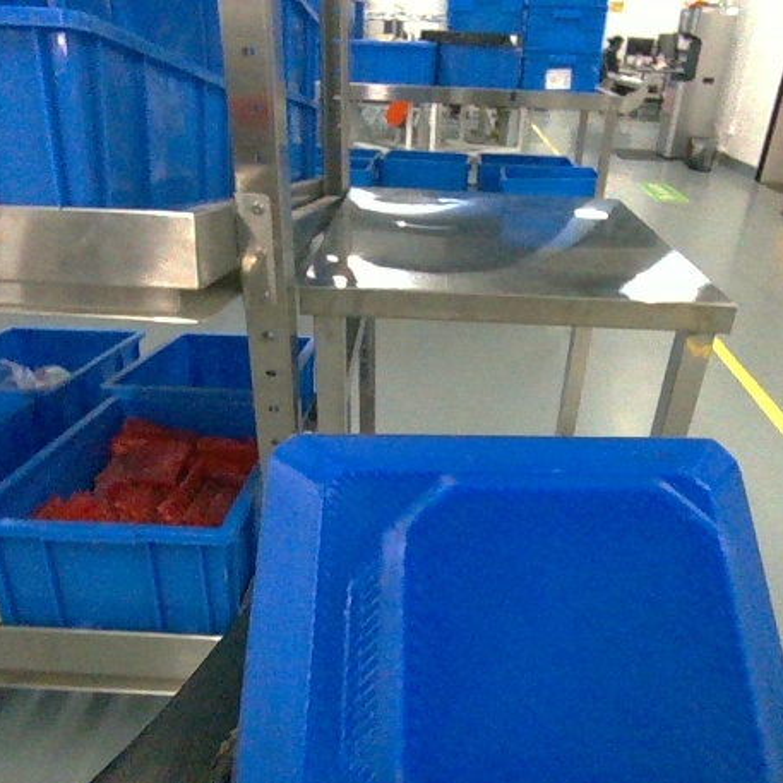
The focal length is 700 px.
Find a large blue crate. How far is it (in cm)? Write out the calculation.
Location: (509, 629)
Edge pixels: (251, 629), (775, 629)
Size in pixels = 775 - 251 = 524 px
Physical size ≈ 4.8 cm
Depth = focal length * physical size / size in pixels = 700 * 4.8 / 524 = 6.4 cm
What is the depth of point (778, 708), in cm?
6.2
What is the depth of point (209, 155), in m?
0.924
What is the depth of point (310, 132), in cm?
133.3
